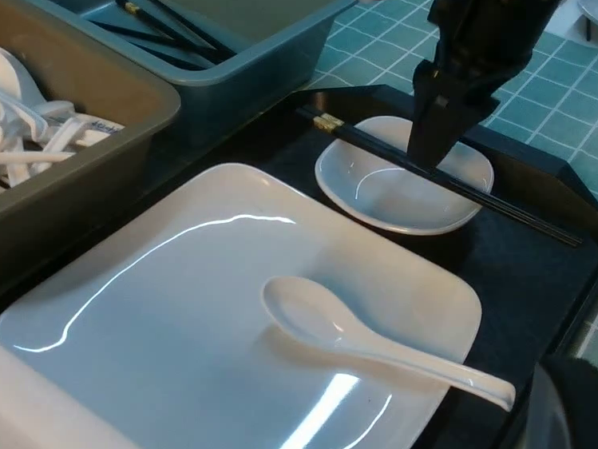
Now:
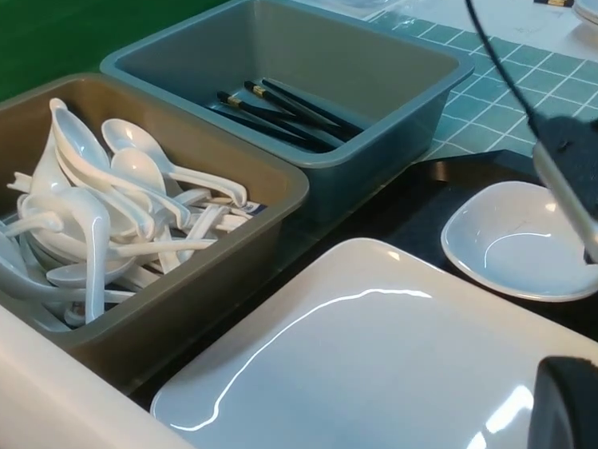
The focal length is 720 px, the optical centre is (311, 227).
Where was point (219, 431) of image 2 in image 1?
[69, 354]
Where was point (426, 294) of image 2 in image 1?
[297, 222]
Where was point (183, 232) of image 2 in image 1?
[38, 145]
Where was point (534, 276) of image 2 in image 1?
[403, 210]
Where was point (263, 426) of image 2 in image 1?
[118, 350]
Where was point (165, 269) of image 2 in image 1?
[14, 182]
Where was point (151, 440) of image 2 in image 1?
out of view
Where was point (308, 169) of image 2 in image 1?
[181, 86]
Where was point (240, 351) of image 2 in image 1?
[98, 274]
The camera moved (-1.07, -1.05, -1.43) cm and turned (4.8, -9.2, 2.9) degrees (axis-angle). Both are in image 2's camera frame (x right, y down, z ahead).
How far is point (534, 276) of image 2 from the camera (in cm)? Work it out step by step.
Match in image 1: (403, 210)
Lens distortion: small
With the camera's turn undone = (403, 210) rotated by (-4.8, 9.2, -2.9) degrees = (525, 263)
Parallax in y = 263 - 276 = -13 px
Pixels from centre = 263 - 227 = 36 px
Depth = (focal length * move down - pixels from centre * move ahead) / parallax = (720 * (-1.05) - 36 * (-1.43)) / (-13) = (-756 - (-51.48)) / (-13) = -704.52 / (-13) = 54.2 cm
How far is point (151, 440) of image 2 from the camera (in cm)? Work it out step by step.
Match in image 1: out of view, so can't triangulate
Estimated depth ≈ 29.5 cm
